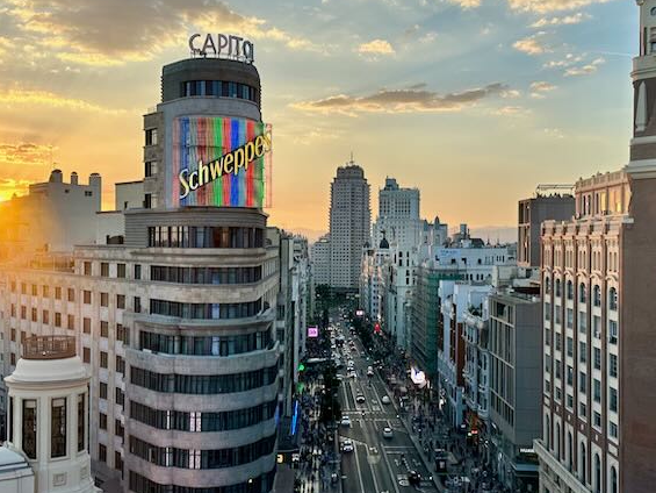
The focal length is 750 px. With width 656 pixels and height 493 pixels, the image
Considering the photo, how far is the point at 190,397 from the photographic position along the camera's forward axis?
64961mm

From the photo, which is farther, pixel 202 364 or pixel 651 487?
pixel 202 364

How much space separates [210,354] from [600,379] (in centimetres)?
3358

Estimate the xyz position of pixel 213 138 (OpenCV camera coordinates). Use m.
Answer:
(-10.04, -9.49, 67.66)

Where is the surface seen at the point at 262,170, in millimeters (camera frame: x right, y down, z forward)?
(-5862, -6965, 69705)

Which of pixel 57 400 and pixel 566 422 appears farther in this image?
pixel 566 422

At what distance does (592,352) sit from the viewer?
214ft

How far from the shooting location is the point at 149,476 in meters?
67.4

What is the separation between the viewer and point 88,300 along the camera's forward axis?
266 ft

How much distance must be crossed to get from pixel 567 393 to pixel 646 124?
28631mm

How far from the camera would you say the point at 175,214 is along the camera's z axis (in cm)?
6724

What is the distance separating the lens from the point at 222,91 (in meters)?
68.8

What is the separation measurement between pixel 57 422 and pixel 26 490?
3.42 m

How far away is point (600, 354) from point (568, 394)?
32.3 ft

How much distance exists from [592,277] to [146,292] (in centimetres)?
4018

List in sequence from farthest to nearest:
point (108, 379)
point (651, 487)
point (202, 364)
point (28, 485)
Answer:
point (108, 379)
point (202, 364)
point (651, 487)
point (28, 485)

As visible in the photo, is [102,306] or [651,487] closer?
[651,487]

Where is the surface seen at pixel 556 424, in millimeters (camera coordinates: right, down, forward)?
(23421, 18294, 75409)

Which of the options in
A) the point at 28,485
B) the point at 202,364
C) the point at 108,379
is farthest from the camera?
the point at 108,379

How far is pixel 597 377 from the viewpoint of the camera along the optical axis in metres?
64.0

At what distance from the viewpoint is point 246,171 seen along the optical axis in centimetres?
6853

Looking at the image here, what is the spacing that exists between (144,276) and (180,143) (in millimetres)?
12921

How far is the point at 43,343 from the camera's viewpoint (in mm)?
40723
